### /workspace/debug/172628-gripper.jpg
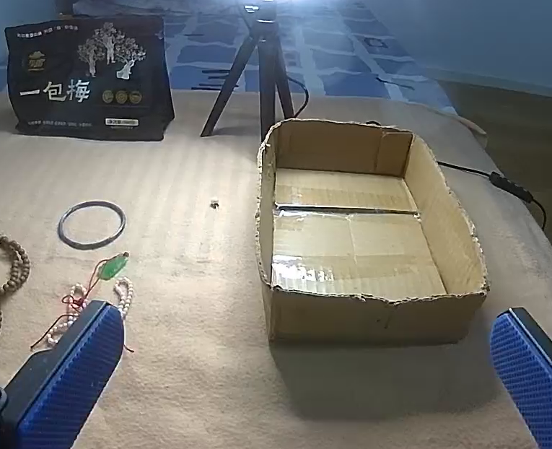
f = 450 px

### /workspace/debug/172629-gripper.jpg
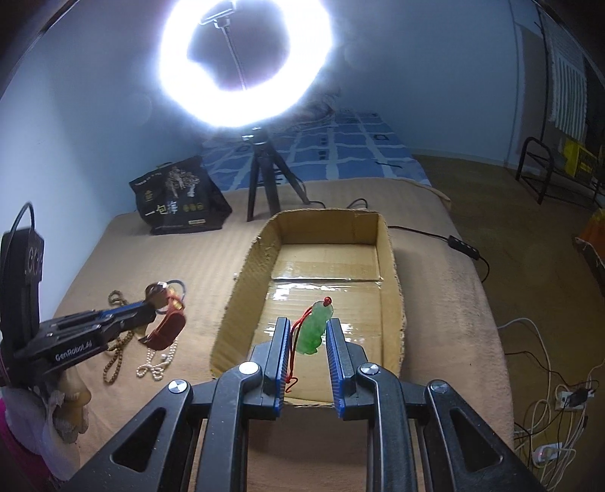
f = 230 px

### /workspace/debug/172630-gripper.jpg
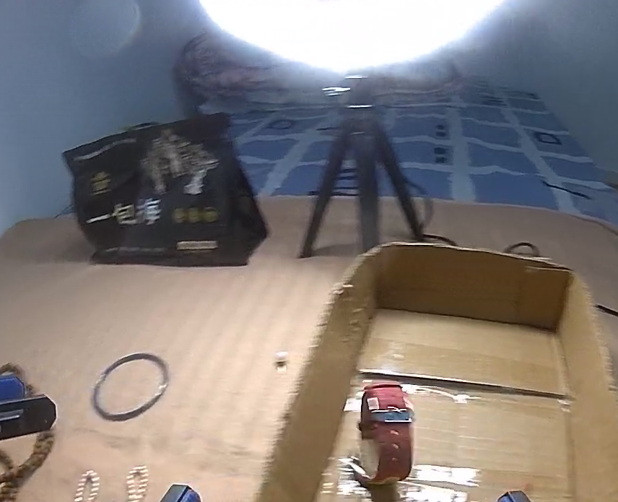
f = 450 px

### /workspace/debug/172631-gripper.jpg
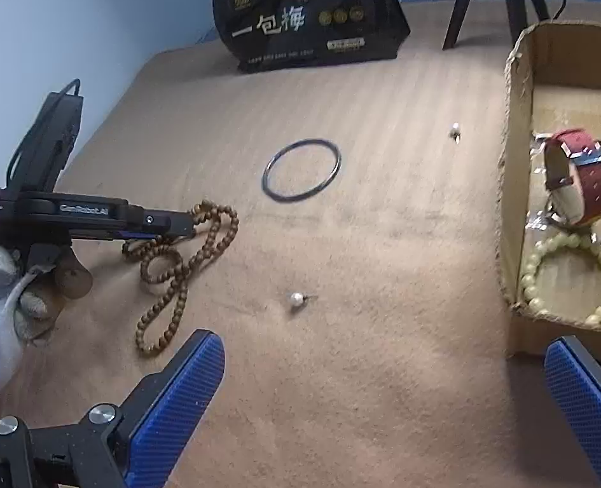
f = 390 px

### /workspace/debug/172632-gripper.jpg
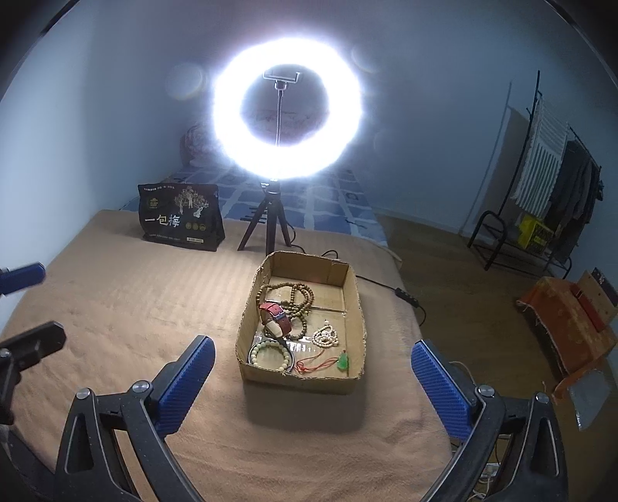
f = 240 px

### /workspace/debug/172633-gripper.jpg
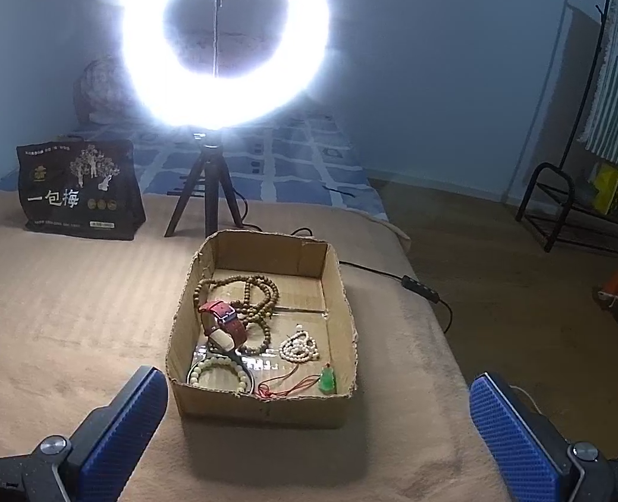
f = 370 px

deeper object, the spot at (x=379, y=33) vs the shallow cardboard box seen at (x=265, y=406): spot at (x=379, y=33)
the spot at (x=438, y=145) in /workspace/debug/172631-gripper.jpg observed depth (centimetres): 28.7
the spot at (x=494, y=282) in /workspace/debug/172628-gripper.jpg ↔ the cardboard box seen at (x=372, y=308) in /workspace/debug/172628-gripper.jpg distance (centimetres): 17.9
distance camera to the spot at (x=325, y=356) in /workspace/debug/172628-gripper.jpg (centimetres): 33.1
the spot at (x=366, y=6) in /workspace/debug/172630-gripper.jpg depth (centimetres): 30.7
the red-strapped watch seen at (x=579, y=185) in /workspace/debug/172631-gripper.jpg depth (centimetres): 16.2
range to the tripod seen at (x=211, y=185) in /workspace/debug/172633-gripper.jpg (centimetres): 51.1
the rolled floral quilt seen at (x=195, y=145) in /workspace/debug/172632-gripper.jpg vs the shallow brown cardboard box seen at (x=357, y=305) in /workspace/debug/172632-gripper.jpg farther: rolled floral quilt
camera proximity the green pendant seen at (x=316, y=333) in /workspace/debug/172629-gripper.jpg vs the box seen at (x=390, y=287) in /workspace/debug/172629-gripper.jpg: green pendant
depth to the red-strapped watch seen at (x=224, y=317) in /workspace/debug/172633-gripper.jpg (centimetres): 36.5
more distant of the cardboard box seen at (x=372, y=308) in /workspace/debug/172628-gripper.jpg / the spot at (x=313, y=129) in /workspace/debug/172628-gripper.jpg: spot at (x=313, y=129) in /workspace/debug/172628-gripper.jpg
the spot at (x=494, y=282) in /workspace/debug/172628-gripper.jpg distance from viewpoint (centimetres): 39.8
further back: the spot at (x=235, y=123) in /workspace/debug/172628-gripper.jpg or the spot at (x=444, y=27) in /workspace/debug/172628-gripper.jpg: spot at (x=444, y=27) in /workspace/debug/172628-gripper.jpg
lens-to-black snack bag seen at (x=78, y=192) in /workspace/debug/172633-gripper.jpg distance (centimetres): 52.0
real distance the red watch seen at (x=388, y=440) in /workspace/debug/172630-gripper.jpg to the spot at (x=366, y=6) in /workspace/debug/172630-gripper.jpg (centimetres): 30.6
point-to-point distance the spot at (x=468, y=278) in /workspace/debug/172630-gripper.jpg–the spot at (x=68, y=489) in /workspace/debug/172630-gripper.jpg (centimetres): 35.1
